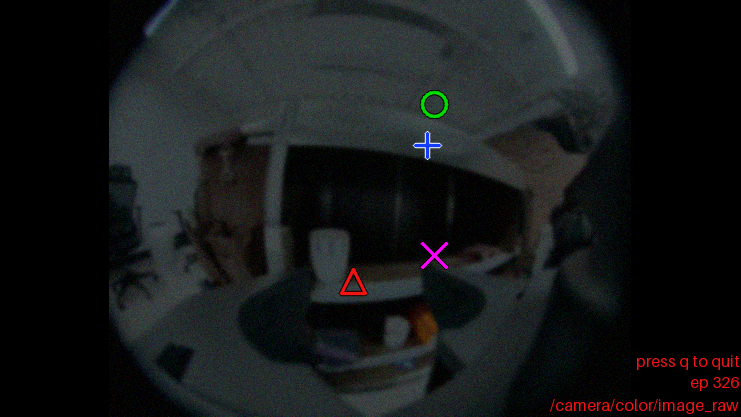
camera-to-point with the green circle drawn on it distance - 1826 mm
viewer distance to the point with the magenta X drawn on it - 344 mm
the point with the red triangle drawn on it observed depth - 211 mm
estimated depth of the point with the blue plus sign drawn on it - 182 mm
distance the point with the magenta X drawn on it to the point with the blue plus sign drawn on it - 325 mm
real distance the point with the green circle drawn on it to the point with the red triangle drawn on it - 3003 mm
